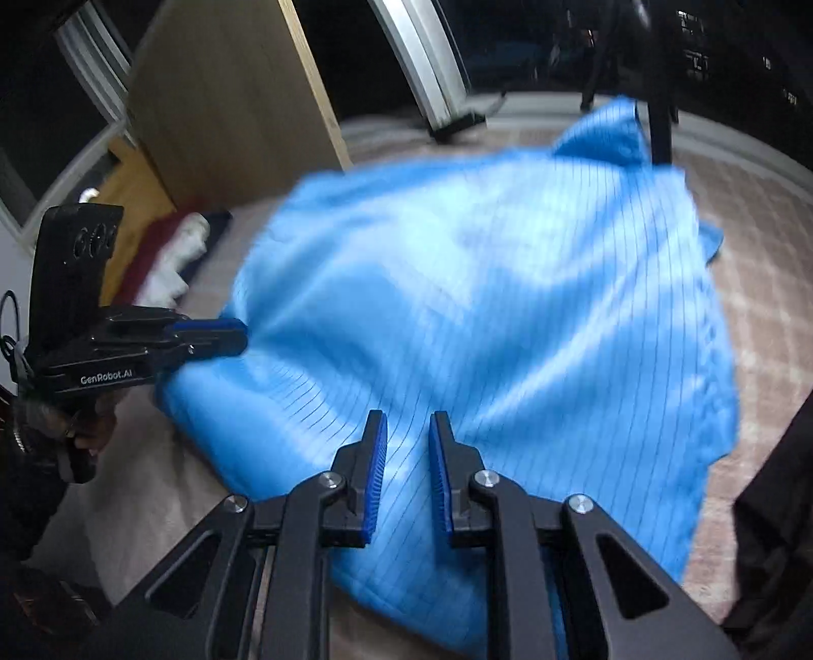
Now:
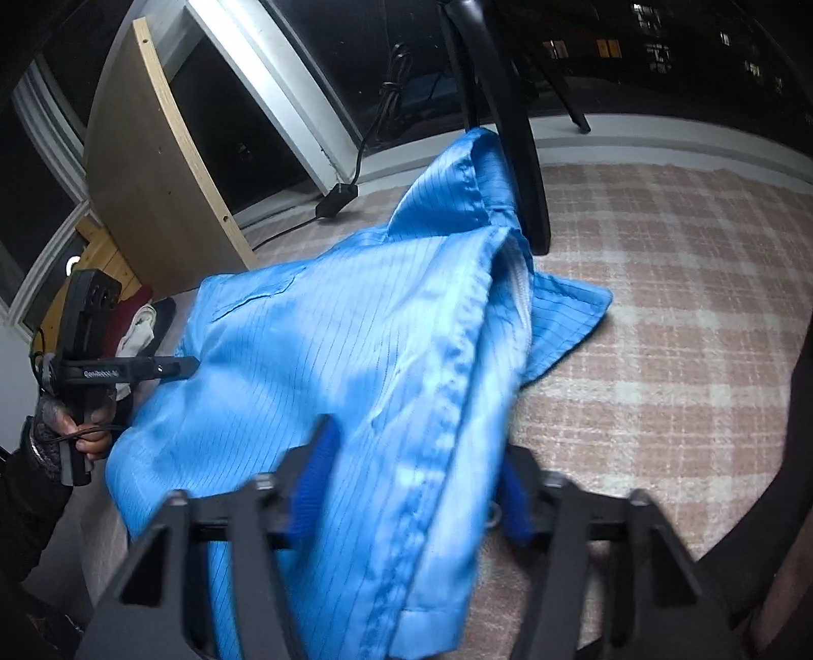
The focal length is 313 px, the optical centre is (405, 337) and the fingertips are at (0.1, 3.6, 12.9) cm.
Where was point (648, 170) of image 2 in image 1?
[722, 165]
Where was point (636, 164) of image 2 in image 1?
[714, 158]
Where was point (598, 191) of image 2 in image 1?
[691, 171]
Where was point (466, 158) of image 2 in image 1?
[634, 119]
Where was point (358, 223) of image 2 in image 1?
[481, 150]
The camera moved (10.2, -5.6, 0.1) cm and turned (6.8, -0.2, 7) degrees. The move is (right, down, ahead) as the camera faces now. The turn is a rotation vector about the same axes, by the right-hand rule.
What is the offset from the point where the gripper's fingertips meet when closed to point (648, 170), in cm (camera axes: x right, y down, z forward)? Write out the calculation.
In image 1: (722, 165)
Lens distortion: too large to triangulate
Estimated depth ≈ 16.2 cm
Right of the camera ≈ 19.1 cm
Down from the camera ≈ -13.1 cm
From the fingertips = (right, down, depth) - fingertips = (19.1, -13.1, 16.2) - (0.1, 3.6, 12.9) = (19.0, -16.7, 3.3) cm
Between the fingers? no
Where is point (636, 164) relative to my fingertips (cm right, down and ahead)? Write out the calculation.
In image 1: (714, 158)
Lens distortion: too large to triangulate
Estimated depth ≈ 17.0 cm
Right of the camera ≈ 18.7 cm
Down from the camera ≈ -14.0 cm
From the fingertips = (right, down, depth) - fingertips = (18.7, -14.0, 17.0) - (0.1, 3.6, 12.9) = (18.6, -17.6, 4.1) cm
Between the fingers? no
